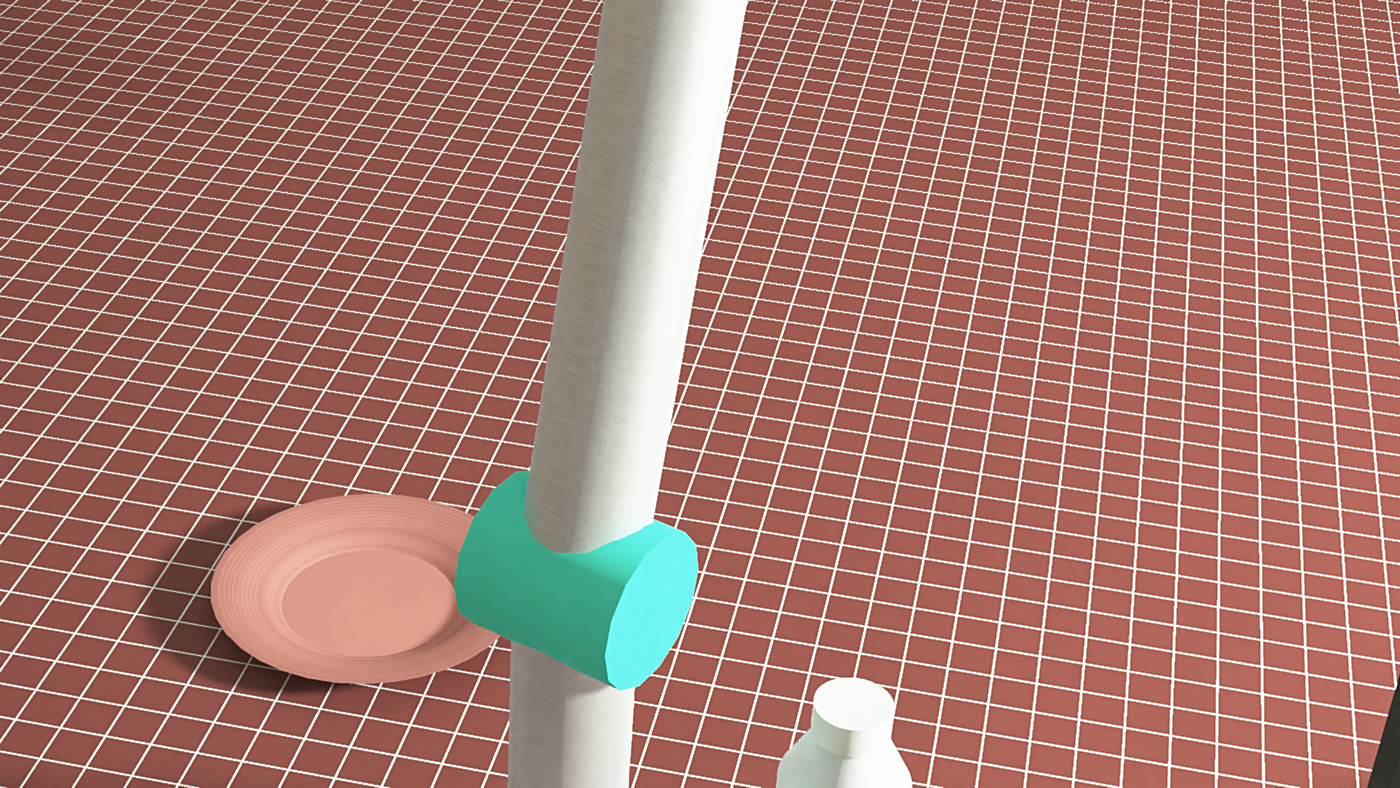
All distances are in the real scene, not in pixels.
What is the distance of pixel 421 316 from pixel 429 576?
24.8 cm

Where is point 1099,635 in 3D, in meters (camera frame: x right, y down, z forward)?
(0.190, 0.115, 1.104)

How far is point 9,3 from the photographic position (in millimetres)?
1637

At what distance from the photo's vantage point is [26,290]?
1.310m

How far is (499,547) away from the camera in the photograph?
31.92 inches

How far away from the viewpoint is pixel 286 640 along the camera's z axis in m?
1.049

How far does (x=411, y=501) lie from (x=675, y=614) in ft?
1.086

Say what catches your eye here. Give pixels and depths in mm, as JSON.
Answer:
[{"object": "plate", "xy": [350, 590], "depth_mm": 1091}]

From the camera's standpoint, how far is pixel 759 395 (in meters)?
1.265

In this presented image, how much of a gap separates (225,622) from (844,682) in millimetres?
321

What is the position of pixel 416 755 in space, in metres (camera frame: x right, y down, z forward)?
(-0.122, 0.156, 1.004)

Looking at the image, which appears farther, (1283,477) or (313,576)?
(1283,477)

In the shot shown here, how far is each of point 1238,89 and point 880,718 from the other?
0.911 metres

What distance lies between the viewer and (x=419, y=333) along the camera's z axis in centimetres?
129.7

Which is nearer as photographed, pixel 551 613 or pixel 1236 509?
pixel 551 613

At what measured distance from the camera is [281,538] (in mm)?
1109

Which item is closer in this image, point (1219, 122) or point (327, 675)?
point (327, 675)

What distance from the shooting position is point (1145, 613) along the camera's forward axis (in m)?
1.121
